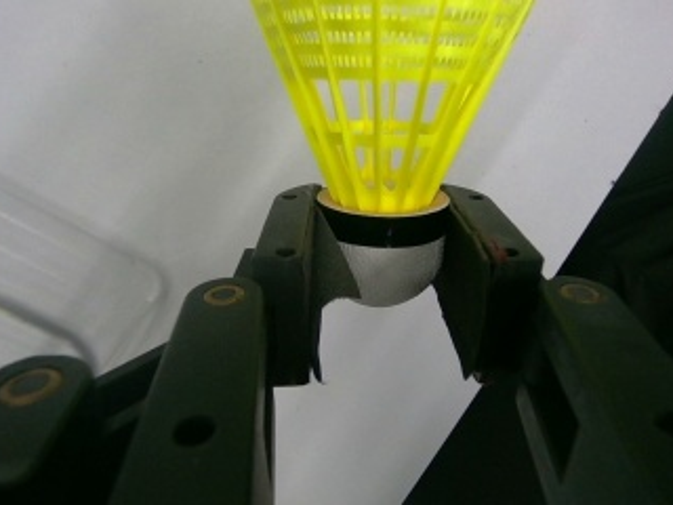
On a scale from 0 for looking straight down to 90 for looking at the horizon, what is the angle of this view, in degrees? 14°
